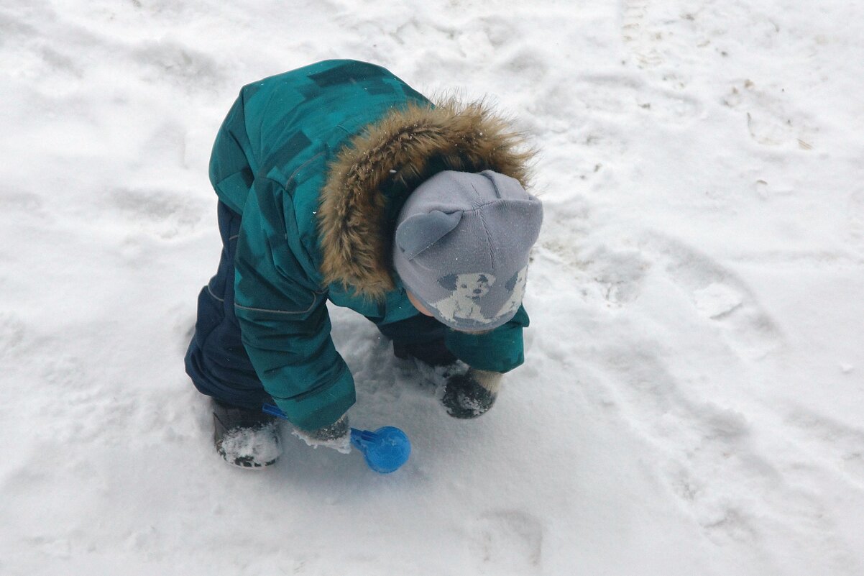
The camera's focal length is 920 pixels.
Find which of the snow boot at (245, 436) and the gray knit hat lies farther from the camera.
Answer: The snow boot
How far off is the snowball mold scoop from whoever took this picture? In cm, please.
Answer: 143 cm
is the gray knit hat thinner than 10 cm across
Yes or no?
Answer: No
